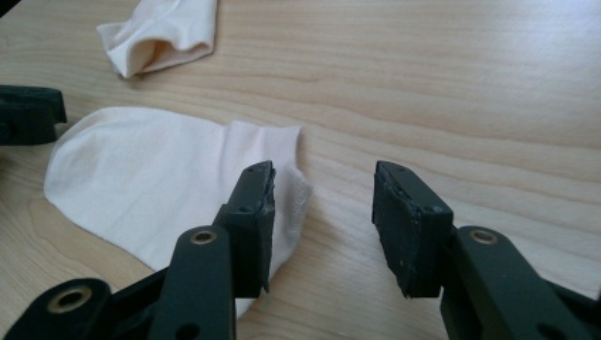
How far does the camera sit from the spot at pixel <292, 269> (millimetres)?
123 millimetres
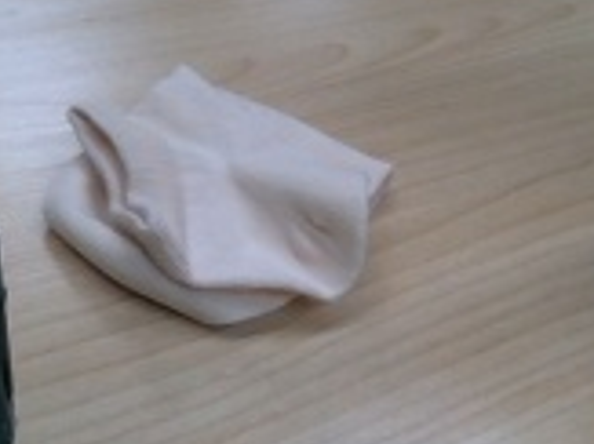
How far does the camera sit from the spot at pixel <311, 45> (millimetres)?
323 millimetres
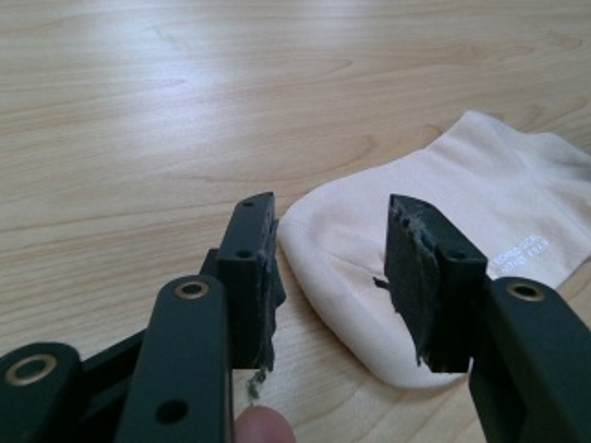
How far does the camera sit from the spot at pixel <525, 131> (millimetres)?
226 millimetres
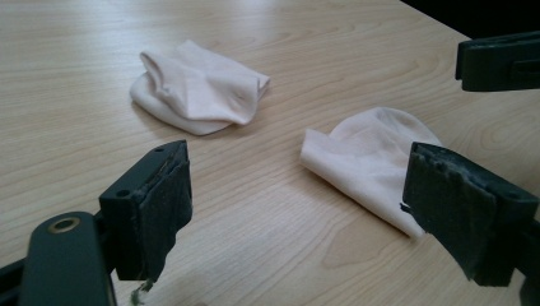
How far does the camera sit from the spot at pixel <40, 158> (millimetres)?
151 millimetres
